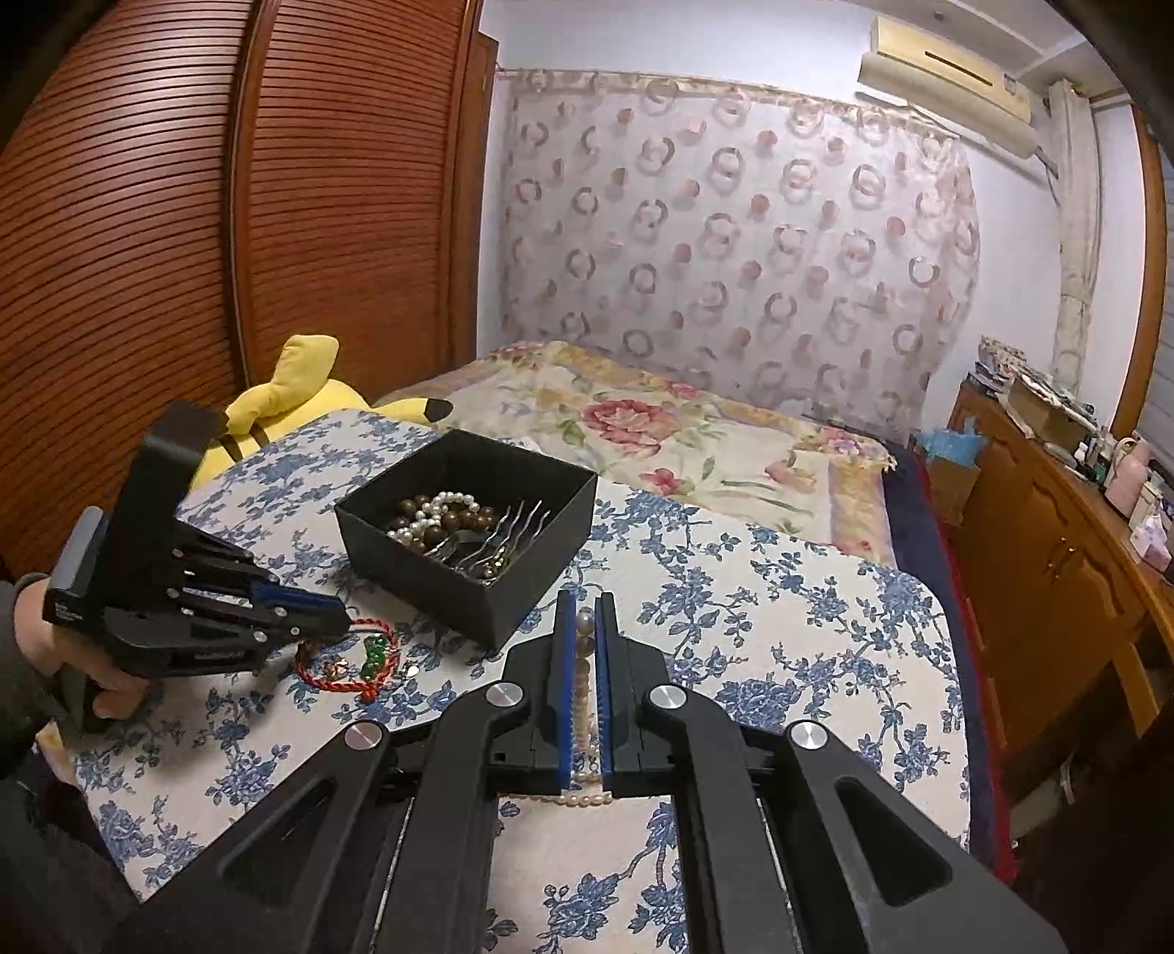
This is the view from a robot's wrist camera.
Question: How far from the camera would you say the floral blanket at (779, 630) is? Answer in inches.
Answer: 10.8 inches

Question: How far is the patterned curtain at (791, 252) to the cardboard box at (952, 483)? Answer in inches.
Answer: 46.4 inches

